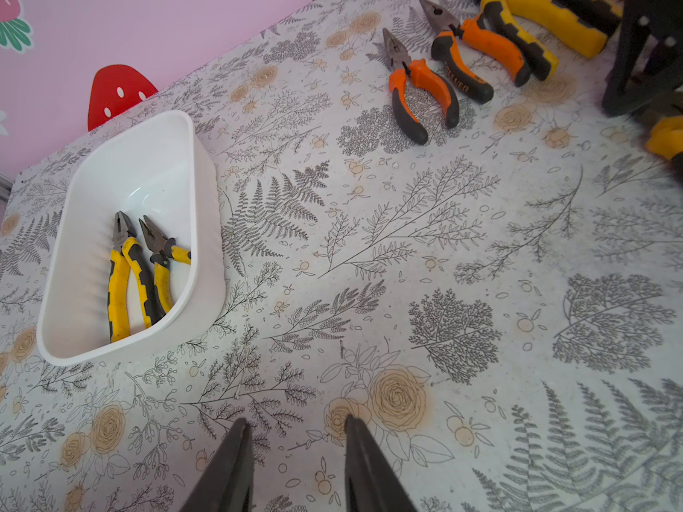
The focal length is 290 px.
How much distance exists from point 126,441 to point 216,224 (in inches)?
7.75

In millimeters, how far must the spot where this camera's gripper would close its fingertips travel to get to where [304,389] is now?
128

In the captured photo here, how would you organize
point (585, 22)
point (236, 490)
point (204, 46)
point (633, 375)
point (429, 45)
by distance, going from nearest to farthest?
point (236, 490) < point (633, 375) < point (585, 22) < point (429, 45) < point (204, 46)

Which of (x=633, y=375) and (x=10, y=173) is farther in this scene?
(x=10, y=173)

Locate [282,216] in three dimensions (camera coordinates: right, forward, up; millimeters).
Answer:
(-61, 283, 37)

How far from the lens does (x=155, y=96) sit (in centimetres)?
44.4

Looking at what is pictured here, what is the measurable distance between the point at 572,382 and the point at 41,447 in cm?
43.9

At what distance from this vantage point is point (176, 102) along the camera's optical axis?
418mm

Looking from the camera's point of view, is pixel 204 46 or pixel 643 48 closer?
pixel 643 48

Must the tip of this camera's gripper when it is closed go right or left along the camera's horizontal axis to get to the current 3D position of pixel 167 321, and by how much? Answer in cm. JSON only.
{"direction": "left", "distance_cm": 11.4}

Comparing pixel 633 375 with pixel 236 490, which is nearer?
pixel 236 490

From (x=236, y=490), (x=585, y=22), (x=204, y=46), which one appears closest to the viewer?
(x=236, y=490)

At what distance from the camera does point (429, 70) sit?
299mm

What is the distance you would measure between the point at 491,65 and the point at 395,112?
99 mm

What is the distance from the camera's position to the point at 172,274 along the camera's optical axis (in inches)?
10.95

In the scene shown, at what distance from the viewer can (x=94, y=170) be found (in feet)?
1.003

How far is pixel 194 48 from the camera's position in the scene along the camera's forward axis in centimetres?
44.4

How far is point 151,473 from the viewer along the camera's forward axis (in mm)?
209

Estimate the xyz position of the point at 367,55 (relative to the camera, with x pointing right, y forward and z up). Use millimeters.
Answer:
(27, 348, 219)

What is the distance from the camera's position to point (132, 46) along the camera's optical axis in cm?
41.1

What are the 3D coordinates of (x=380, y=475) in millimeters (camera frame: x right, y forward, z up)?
(9, 68, -48)

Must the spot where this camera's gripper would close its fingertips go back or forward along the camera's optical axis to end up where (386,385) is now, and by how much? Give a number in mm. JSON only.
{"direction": "forward", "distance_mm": 110}

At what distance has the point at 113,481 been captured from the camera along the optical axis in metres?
0.211

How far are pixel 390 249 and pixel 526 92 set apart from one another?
0.583 ft

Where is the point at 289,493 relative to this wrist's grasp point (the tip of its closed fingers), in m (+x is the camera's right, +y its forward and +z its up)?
(-0.024, 0.094, -0.097)

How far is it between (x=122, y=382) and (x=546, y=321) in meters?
0.350

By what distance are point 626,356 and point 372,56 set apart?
33.9cm
